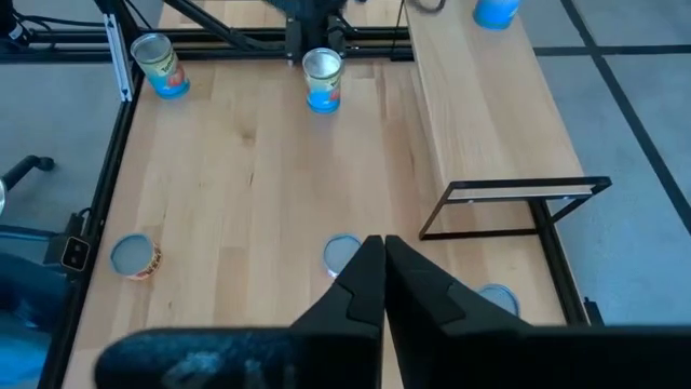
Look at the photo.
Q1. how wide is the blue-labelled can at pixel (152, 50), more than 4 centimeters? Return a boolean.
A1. true

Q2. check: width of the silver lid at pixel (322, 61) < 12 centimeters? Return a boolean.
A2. true

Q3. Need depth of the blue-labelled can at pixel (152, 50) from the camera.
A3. 61.4 centimeters

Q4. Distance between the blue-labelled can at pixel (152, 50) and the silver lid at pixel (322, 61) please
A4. 30.3 centimeters

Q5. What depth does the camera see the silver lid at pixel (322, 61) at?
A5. 61.2 centimeters

